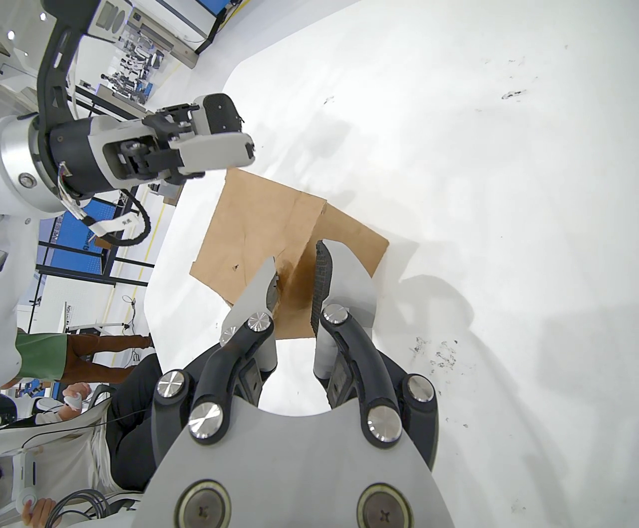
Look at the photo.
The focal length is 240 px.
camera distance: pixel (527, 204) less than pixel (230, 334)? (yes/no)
no

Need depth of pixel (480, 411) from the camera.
approx. 0.112 m

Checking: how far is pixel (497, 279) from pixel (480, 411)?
approx. 0.068 m

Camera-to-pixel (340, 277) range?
approx. 0.100 m

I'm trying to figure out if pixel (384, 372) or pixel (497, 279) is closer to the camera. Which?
pixel (384, 372)

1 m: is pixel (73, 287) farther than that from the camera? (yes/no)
yes

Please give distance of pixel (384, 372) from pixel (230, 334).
approx. 0.053 m

